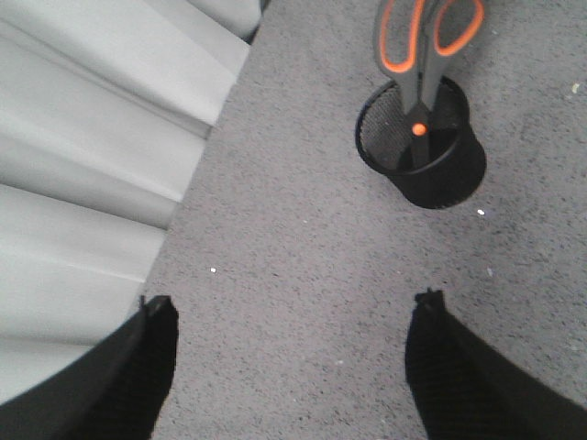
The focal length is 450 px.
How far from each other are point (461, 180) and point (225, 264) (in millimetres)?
278

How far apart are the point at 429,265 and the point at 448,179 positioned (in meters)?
0.084

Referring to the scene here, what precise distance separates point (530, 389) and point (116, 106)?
20.12 inches

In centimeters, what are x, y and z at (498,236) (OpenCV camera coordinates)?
(17.1, 2.9, 38.2)

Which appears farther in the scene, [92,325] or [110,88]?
[92,325]

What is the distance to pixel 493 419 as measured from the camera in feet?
0.234

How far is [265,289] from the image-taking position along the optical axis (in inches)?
19.02

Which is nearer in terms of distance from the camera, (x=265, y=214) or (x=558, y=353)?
(x=558, y=353)

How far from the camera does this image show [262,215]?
1.703ft

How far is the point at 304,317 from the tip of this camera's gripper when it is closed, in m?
0.343

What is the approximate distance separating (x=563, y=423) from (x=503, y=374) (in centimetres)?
1.5

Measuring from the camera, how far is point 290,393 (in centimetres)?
43.0

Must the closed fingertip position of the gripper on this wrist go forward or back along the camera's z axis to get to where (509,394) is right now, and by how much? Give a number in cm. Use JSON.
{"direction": "back", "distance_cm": 4.3}

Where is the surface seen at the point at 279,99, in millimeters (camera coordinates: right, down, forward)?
(-19, -128, 567)

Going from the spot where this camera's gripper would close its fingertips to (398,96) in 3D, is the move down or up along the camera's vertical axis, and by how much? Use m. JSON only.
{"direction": "up", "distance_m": 0.121}

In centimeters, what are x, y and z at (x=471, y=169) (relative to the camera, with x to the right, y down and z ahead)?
(15.0, -2.8, 38.4)

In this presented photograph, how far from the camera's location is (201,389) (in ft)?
1.581

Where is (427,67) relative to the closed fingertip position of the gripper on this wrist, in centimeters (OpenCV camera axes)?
(9.9, -13.2, 21.8)

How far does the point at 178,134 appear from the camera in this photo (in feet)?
1.907

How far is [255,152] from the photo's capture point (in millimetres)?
558

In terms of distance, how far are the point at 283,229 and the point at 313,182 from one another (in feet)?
0.200

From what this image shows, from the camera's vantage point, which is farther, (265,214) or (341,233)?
(265,214)

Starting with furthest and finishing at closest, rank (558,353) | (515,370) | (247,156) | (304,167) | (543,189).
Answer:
(247,156), (304,167), (543,189), (558,353), (515,370)

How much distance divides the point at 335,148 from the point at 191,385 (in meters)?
0.301

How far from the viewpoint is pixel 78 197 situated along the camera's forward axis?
0.513 meters

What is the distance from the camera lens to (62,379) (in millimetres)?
74

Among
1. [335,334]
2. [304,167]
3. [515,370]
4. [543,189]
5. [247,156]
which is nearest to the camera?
[515,370]
